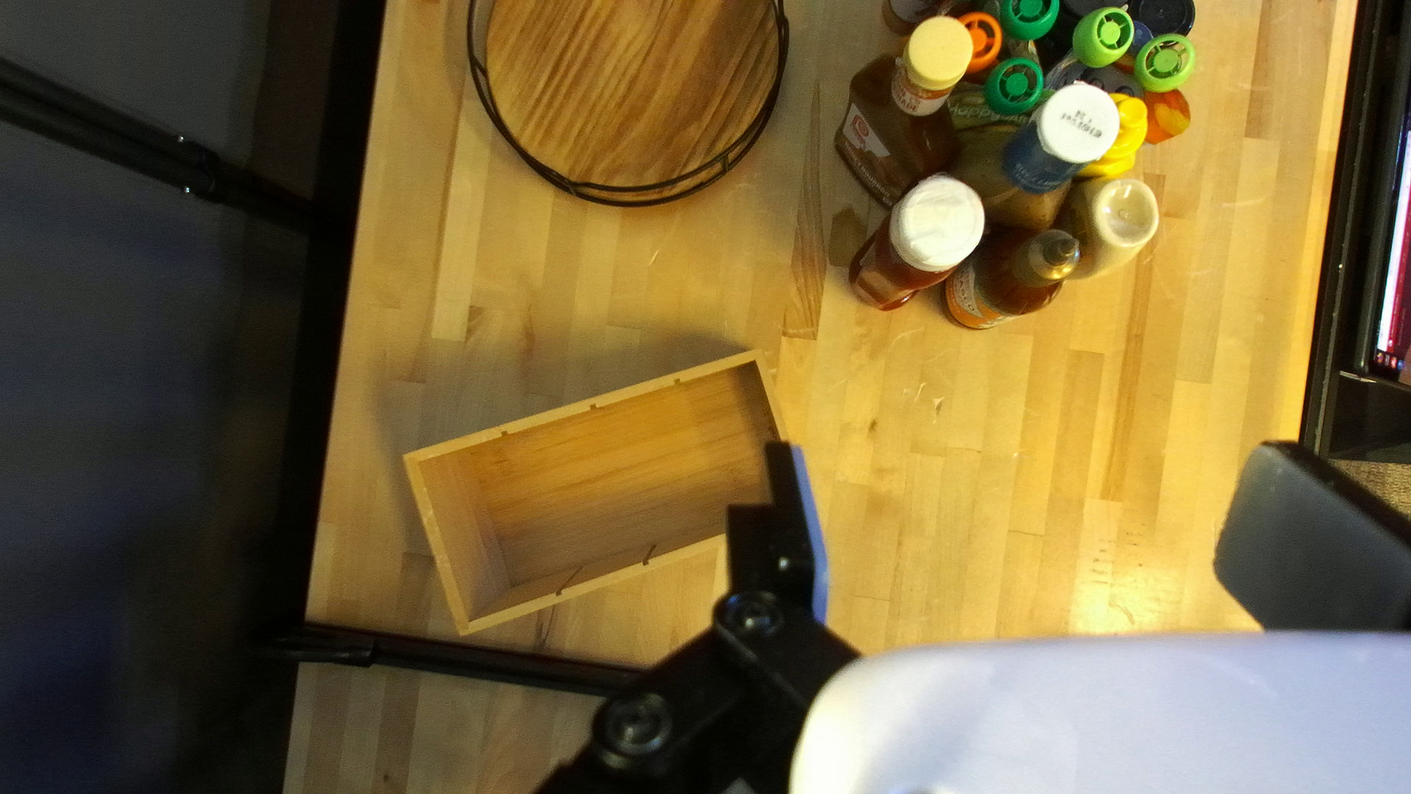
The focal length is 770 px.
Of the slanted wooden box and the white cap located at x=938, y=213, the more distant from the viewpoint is the slanted wooden box.
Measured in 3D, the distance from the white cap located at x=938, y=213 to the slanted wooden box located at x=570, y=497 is 13.5 inches.
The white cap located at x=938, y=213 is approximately 2.3 inches in width.
